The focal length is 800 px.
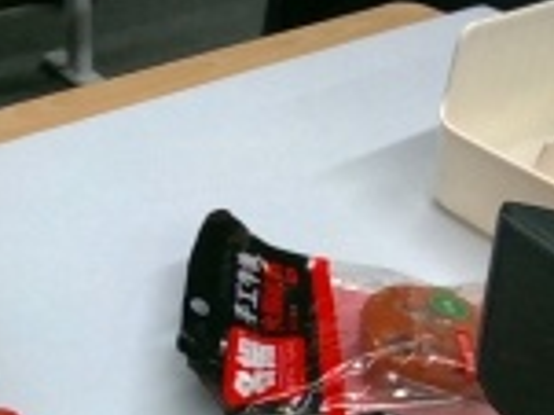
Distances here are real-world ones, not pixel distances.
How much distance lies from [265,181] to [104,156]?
9.4cm

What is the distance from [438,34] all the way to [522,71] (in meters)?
0.225

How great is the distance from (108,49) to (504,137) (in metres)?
1.873

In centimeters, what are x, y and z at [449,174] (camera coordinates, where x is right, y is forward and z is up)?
(8.7, 42.4, 1.6)

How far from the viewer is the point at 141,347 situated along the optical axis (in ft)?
1.082

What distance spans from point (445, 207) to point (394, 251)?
4.7 cm

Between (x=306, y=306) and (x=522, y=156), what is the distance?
0.210 metres

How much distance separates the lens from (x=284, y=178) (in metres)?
0.459

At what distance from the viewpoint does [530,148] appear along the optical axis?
500 millimetres

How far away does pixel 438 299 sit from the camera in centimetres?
34.4

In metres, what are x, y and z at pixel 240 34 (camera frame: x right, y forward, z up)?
(-0.113, 2.377, 0.494)

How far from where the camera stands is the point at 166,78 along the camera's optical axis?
57.6 centimetres

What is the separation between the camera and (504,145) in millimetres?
484

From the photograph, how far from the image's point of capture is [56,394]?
301 mm

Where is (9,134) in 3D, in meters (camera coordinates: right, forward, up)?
(-0.169, 0.495, 0.046)

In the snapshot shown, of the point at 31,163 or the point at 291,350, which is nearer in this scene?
the point at 291,350

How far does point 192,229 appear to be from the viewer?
0.407 metres

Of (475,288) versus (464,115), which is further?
(464,115)

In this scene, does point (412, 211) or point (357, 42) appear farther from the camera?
point (357, 42)

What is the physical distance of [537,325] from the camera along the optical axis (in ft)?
0.326

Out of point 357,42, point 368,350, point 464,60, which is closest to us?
point 368,350

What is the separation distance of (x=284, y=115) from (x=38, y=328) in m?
0.246

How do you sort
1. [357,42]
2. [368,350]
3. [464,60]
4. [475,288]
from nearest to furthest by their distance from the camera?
[368,350], [475,288], [464,60], [357,42]
